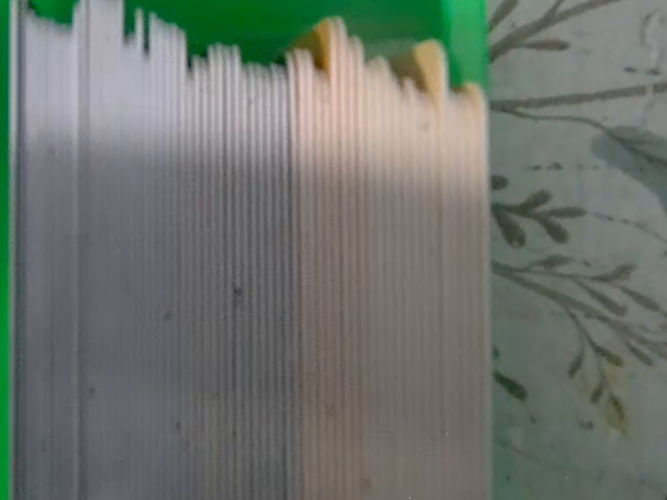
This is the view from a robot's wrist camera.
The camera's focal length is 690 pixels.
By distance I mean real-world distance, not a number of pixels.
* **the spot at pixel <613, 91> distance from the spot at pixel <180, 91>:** 73 millimeters.
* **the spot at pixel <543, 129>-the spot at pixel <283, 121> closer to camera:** The spot at pixel <283, 121>.
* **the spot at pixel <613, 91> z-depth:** 113 millimeters.
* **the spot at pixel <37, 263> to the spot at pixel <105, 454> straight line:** 24 millimeters.
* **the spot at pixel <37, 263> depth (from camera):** 88 millimeters.
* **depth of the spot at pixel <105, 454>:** 89 millimeters.
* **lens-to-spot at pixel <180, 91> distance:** 82 millimeters.
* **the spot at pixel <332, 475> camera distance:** 81 millimeters.
